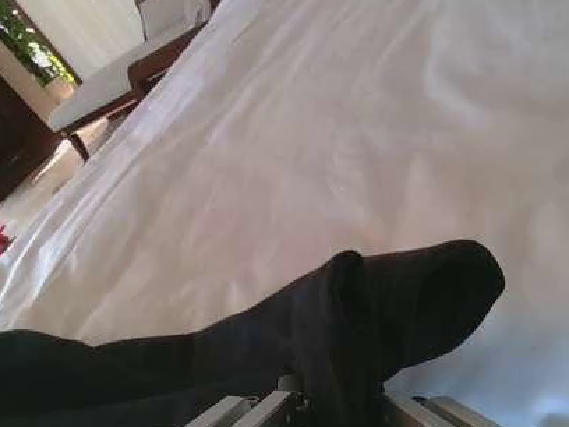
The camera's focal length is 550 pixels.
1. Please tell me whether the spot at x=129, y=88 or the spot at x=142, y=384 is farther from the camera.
spot at x=129, y=88
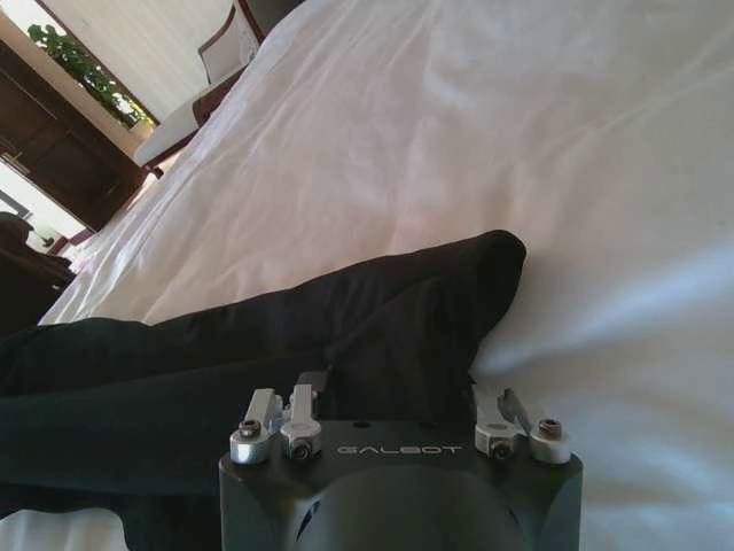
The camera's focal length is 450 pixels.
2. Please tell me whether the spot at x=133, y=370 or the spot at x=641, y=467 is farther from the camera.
spot at x=133, y=370
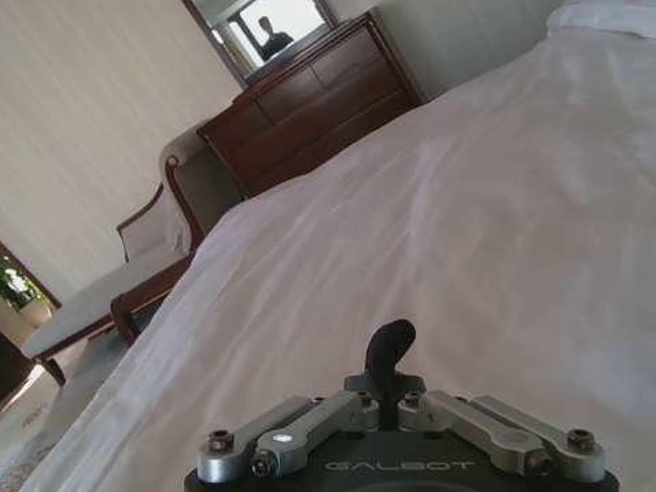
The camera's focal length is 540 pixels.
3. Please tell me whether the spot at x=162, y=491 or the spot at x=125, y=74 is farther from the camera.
spot at x=125, y=74
